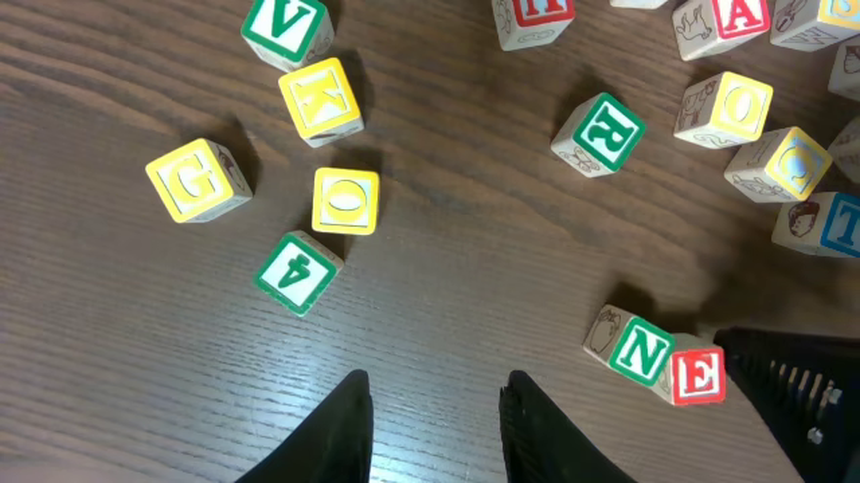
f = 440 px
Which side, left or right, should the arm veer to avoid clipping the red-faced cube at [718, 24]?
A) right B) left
B
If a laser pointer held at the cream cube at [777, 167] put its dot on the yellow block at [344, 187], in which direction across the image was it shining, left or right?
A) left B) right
A
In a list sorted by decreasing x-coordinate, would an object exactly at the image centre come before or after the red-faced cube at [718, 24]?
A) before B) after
B
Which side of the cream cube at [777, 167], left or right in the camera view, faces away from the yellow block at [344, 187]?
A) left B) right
B
